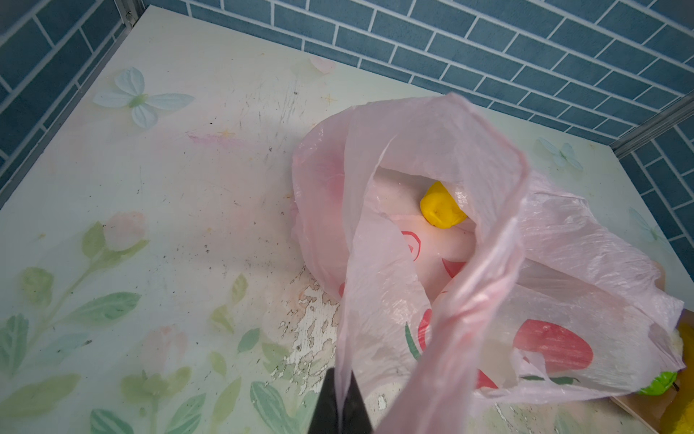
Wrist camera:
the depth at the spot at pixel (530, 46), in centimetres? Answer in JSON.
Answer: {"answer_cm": 49.9}
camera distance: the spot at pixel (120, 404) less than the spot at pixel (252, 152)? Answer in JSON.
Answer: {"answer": true}
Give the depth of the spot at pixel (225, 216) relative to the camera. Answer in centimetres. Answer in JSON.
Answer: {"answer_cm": 31.0}
